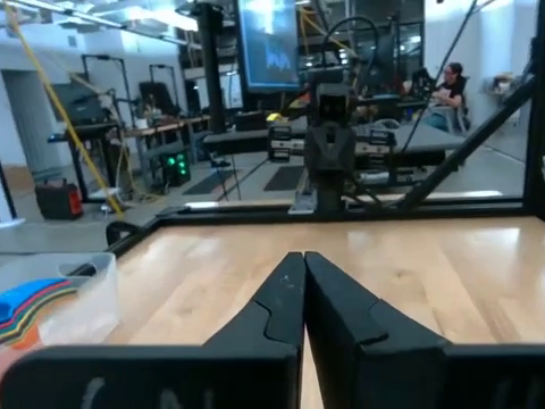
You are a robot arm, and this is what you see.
Query: Say the depth of the point at (92,263). Answer in metres. Leave out the unit.
Result: 0.461
Query: Tell me the distance from the viewpoint to the point at (313,281). Answer in metres. Leave out the unit.
Result: 0.088
Query: How far does the point at (135,163) lie from the point of view of this shot? Answer in metres. Leave out the unit.
Result: 5.126
Query: How far from the camera would you say the point at (200,94) is? Answer in metres. Leave out the unit.
Result: 5.795
Query: how far apart the point at (528,169) and the point at (313,281)
Answer in metres. Leave out the unit.
Result: 0.704
Query: The point at (528,169) is further than the point at (0,314) by how much? Answer in metres. Leave out the unit.
Result: 0.290
Query: Camera distance of the point at (357,140)? Answer in metres. Leave out the unit.
Result: 0.532
